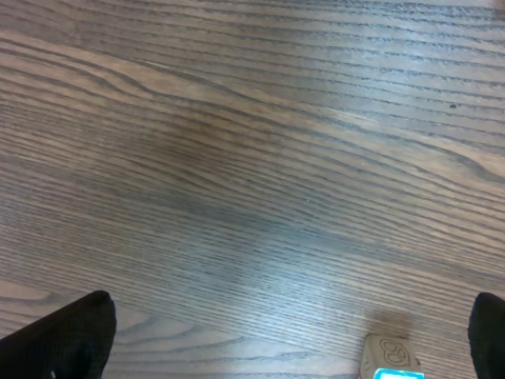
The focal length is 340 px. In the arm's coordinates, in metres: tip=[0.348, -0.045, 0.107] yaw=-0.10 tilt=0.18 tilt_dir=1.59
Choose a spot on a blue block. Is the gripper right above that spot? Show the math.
Blue block: pixel (397, 362)
Spot straight below the gripper: (291, 194)
Error right in the image ~ 0.070 m
Error up in the image ~ -0.108 m
Image right, in the arm's axes = (cos(yaw), sin(yaw)) = (cos(-0.10), sin(-0.10)) = (0.995, -0.100)
Image up, in the arm's axes = (-sin(yaw), cos(yaw)) = (0.100, 0.995)
Move = error right * image right + error up * image up = 0.070 * (0.995, -0.100) + (-0.108) * (0.100, 0.995) = (0.059, -0.114) m
Target = tip + move = (0.348, -0.045) + (0.059, -0.114) = (0.407, -0.159) m
Distance to move = sqrt(0.059**2 + (-0.114)**2) = 0.128 m
Lined up (within 0.02 m)? 0.128 >= 0.02, so no
